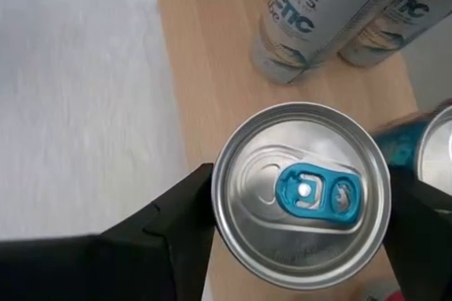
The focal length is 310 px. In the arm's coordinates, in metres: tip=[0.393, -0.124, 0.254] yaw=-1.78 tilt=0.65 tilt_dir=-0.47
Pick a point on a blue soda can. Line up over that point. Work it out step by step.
Blue soda can: at (299, 193)
Going straight down, the gripper lands at: (292, 182)
Error right in the image ≈ -0.004 m
Error up in the image ≈ -0.005 m
Image right, in the arm's axes = (cos(yaw), sin(yaw)) = (cos(-1.78), sin(-1.78)) = (-0.208, -0.978)
Image up, in the arm's axes = (-sin(yaw), cos(yaw)) = (0.978, -0.208)
Move = error right · image right + error up · image up = -0.004 · (-0.208, -0.978) + (-0.005) · (0.978, -0.208) = (-0.004, 0.005) m
Goal = tip + move = (0.393, -0.124) + (-0.004, 0.005) = (0.389, -0.119) m
Length of the move = √((-0.004)² + 0.005²) = 0.006 m
Lined up to begin with (within 0.02 m)? 0.006 < 0.02, so yes
